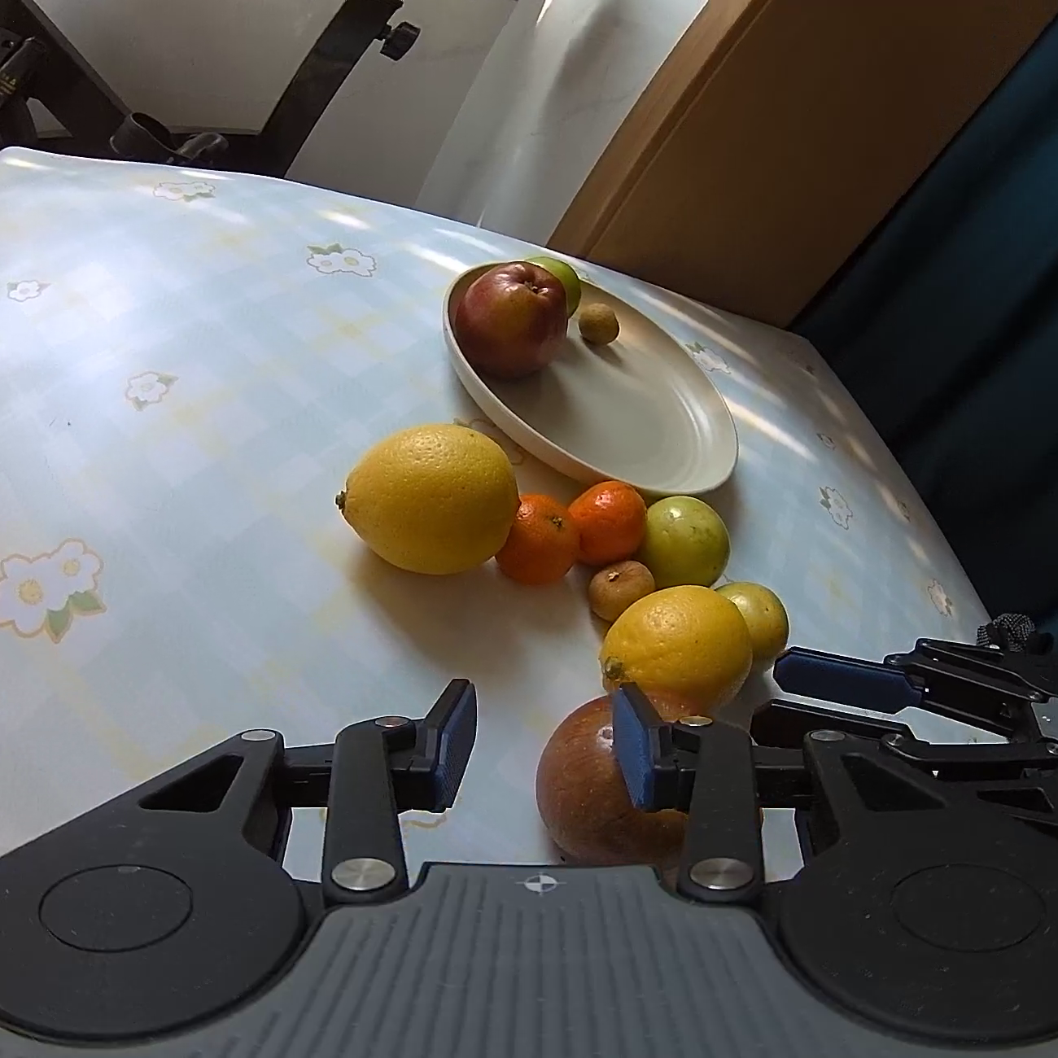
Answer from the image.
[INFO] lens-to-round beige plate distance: 36.7 centimetres.
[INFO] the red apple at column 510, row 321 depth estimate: 28.7 centimetres.
